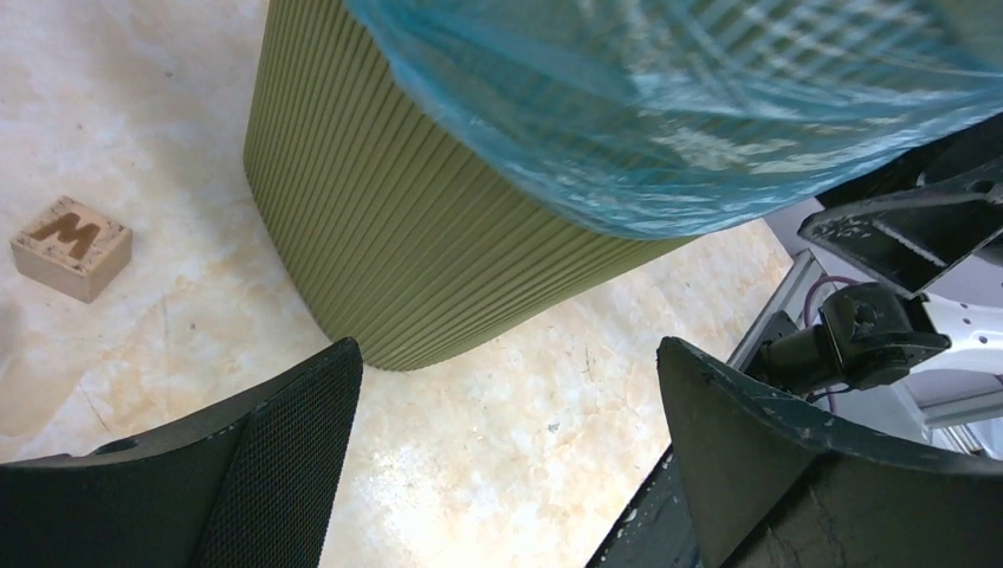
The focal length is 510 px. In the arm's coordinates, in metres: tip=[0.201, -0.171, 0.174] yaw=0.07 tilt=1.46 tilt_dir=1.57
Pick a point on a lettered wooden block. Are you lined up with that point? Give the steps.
Lettered wooden block: at (71, 246)
Spot straight below the gripper: (336, 465)
Error right in the image: about -0.137 m
Error up in the image: about 0.065 m
Image right, in the arm's axes = (cos(yaw), sin(yaw)) = (cos(0.07), sin(0.07)) = (0.998, 0.070)
Image up, in the arm's axes = (-sin(yaw), cos(yaw)) = (-0.070, 0.998)
Move = error right * image right + error up * image up = -0.137 * (0.998, 0.070) + 0.065 * (-0.070, 0.998) = (-0.141, 0.055) m
Goal = tip + move = (0.201, -0.171) + (-0.141, 0.055) = (0.060, -0.116) m
Length of the move = sqrt((-0.141)^2 + 0.055^2) = 0.151 m
Lined up (within 0.02 m)? 0.151 >= 0.02, so no
